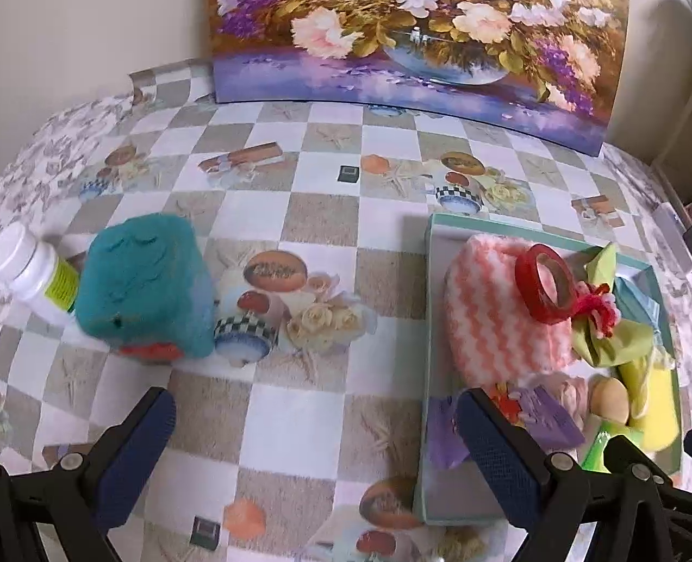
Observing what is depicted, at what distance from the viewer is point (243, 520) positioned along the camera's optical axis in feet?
0.575

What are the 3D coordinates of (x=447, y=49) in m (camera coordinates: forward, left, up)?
(0.342, -0.139, 0.299)

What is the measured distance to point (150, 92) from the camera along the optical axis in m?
0.424

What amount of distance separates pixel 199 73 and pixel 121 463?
53.9 cm

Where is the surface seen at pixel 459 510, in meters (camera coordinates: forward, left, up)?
(0.183, -0.084, -0.158)

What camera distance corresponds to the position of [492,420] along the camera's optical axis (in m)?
0.087

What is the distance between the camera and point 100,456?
0.058 metres

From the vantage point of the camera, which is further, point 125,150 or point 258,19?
point 125,150

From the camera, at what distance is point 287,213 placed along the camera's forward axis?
0.305 m

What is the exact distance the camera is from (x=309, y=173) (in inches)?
13.14

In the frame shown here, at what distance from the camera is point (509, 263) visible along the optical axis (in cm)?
21.4

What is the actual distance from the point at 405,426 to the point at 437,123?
0.364 m

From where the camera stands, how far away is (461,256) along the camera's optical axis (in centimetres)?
22.7

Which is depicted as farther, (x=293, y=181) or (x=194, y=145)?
(x=194, y=145)

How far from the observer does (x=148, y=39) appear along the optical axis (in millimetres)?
384

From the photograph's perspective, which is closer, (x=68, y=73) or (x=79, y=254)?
(x=79, y=254)

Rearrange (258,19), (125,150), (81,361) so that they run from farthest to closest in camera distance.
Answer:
(125,150)
(258,19)
(81,361)

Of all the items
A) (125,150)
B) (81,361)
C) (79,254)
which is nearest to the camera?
(81,361)

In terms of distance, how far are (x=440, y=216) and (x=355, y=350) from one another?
132 mm

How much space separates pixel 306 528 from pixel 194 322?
0.156 m

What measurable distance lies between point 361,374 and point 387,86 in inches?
14.26

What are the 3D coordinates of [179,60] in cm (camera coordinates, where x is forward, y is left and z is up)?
(39.1, 24.9, 35.2)

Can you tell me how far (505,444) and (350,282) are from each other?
205mm
